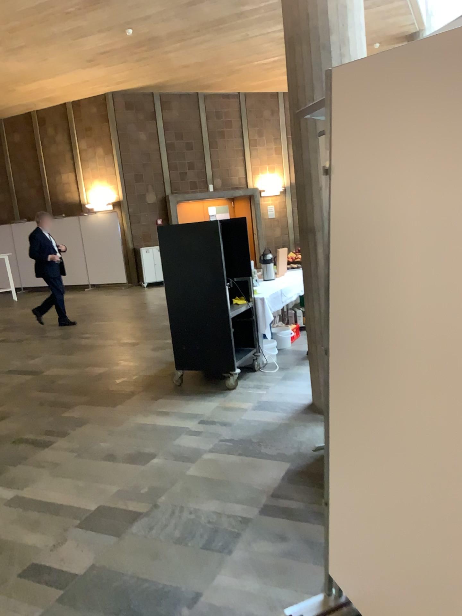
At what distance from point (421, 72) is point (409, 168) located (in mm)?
216

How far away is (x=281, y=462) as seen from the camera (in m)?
3.19

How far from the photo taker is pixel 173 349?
15.9ft

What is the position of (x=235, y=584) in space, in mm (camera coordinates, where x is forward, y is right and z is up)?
(2164, 16, -1174)

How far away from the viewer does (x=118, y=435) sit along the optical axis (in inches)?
151

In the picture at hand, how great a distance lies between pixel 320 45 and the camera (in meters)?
3.23

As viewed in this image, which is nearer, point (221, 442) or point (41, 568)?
point (41, 568)

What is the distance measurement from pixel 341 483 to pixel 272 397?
2575mm

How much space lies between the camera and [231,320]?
191 inches

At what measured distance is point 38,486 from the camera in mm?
3215

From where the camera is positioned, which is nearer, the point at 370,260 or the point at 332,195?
the point at 370,260

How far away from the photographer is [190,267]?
4.53 m

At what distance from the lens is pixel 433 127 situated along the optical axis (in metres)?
1.17

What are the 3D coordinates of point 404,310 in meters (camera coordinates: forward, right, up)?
(1.35, 0.45, -0.01)

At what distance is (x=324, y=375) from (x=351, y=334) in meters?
2.21

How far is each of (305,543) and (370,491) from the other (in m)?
0.93

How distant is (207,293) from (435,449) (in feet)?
10.9

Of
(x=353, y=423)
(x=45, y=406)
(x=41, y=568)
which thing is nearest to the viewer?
(x=353, y=423)

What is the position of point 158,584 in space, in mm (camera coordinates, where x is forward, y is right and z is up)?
(2213, -315, -1201)

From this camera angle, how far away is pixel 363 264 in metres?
1.49

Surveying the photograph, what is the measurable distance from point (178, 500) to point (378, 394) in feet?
5.73

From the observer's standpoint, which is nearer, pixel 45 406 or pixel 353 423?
pixel 353 423

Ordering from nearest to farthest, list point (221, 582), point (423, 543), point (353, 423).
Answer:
point (423, 543) → point (353, 423) → point (221, 582)
